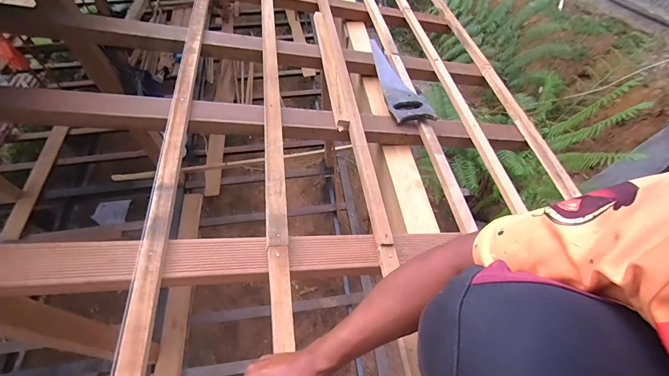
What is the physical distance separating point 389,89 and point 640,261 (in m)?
0.807

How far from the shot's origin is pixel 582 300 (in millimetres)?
200

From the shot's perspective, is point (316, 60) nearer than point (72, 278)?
No

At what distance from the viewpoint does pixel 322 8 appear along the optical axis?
43.65 inches

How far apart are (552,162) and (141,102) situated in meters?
1.072

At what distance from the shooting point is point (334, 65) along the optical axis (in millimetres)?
896

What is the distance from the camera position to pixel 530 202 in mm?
1821

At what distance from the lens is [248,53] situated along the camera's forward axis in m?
0.924

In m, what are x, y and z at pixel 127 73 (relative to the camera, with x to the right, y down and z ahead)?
(-1.468, -0.816, 2.231)

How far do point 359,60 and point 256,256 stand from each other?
2.484ft

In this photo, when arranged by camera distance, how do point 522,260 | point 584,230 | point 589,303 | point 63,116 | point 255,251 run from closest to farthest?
point 589,303 → point 584,230 → point 522,260 → point 255,251 → point 63,116

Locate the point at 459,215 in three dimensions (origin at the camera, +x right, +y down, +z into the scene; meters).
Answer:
(0.278, 0.061, 0.699)

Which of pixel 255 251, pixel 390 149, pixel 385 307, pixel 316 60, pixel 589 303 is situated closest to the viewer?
pixel 589 303

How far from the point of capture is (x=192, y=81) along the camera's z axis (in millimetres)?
753

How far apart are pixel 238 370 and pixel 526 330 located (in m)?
2.667

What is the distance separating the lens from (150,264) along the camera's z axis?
492mm

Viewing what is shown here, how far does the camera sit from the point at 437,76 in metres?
1.044

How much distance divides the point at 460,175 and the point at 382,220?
5.107 ft

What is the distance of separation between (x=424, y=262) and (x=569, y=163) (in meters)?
1.769

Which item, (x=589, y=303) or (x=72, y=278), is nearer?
(x=589, y=303)

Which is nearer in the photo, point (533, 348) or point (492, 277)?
point (533, 348)

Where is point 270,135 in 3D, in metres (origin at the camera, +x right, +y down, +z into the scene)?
(-0.143, -0.118, 0.699)

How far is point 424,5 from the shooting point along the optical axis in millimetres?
1485
